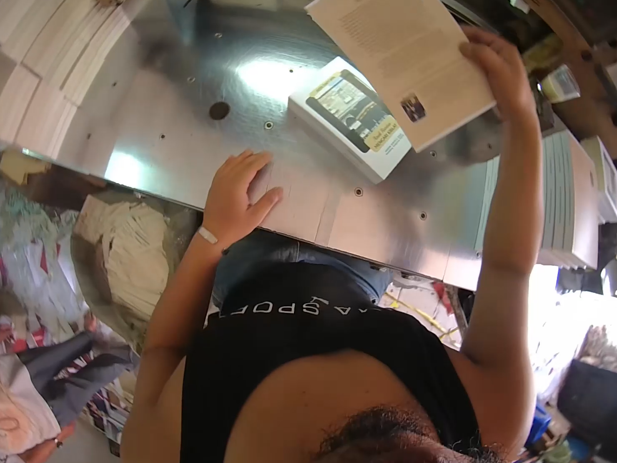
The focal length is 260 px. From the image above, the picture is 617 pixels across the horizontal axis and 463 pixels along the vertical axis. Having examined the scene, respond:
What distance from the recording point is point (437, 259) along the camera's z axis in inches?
24.75

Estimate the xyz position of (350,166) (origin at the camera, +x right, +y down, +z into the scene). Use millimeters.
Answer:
(74, -115, 447)

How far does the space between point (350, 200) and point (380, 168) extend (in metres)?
0.078

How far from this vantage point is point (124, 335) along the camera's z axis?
20.52 inches

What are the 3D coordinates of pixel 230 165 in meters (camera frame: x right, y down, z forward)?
(-0.125, -0.106, 0.394)

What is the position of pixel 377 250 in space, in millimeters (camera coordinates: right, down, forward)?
(130, 35, 476)

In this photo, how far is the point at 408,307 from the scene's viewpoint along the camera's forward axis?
123.6 cm

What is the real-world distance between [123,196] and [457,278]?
36.13 inches

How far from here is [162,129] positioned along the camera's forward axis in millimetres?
561

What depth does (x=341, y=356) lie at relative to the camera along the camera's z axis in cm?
20.3

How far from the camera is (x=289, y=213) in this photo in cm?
43.9

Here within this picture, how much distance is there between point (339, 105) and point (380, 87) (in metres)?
0.166

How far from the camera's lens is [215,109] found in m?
0.411

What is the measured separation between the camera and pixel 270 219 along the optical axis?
436 millimetres

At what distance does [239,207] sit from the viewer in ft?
1.226
